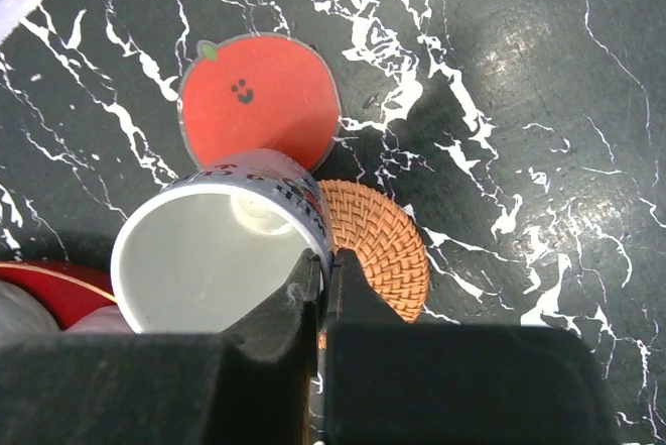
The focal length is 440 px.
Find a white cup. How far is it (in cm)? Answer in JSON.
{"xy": [207, 264], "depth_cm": 17.2}
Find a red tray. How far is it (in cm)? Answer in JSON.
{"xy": [67, 282], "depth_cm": 27.0}
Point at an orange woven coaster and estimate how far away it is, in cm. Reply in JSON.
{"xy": [383, 248], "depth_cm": 22.6}
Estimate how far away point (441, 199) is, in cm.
21.8
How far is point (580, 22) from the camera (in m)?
0.18
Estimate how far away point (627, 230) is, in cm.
20.4
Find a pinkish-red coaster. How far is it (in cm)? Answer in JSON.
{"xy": [258, 97], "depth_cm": 22.2}
